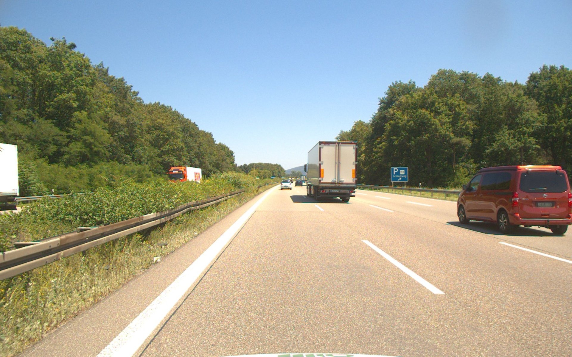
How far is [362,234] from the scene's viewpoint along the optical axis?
13624mm

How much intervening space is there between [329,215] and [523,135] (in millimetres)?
70421

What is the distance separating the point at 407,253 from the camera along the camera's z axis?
10139 mm

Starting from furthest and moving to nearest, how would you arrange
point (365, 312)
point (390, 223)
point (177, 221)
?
point (390, 223) > point (177, 221) > point (365, 312)

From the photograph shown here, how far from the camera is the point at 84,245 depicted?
7.19 m

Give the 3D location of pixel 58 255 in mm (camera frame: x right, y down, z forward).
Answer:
(-3073, 1014, 6362)

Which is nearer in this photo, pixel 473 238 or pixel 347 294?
pixel 347 294

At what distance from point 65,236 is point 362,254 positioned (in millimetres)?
5573

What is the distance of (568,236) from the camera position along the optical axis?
1358cm

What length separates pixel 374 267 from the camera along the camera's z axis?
27.5 ft

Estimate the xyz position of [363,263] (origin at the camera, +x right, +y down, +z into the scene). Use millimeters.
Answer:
(1351, 1558, 8964)

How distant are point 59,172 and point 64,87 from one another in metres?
21.8

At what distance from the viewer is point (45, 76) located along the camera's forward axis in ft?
235

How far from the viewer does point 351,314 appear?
5576 millimetres

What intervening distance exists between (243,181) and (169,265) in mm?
27607

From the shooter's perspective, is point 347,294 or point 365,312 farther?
point 347,294

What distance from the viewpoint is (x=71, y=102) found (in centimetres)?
7185

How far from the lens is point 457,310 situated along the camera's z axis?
18.6 feet

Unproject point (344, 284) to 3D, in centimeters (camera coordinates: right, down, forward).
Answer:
(80, 153, 709)

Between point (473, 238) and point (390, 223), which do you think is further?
point (390, 223)

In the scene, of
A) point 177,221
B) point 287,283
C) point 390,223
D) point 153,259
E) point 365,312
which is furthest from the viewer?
point 390,223

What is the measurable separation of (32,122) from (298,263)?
223ft

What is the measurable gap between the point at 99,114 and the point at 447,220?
2495 inches
